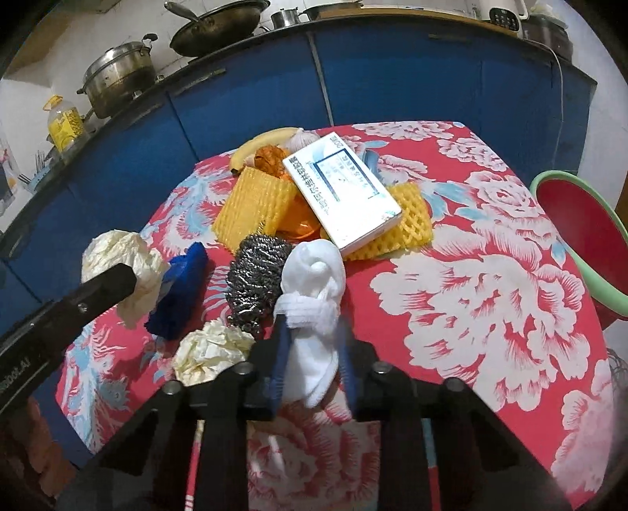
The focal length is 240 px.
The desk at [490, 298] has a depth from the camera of 13 centimetres.
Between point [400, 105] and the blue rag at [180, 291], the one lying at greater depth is point [400, 105].
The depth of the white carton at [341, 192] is 16 centimetres.
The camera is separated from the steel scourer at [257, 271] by 15 centimetres.
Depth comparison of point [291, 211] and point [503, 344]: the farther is point [291, 211].
